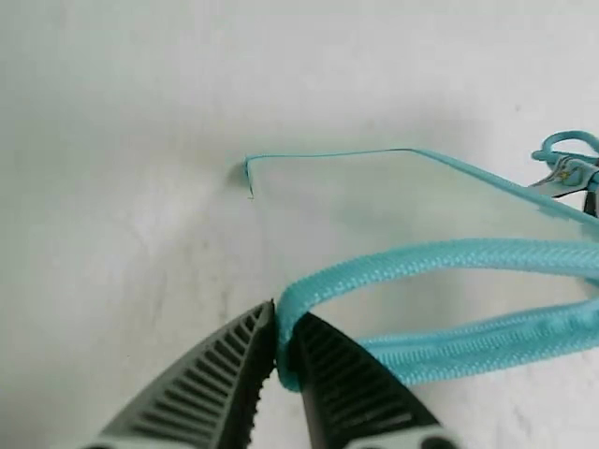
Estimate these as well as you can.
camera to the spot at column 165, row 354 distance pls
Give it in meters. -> 0.288
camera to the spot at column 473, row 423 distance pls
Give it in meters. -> 0.309
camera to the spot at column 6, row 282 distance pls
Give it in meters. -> 0.285
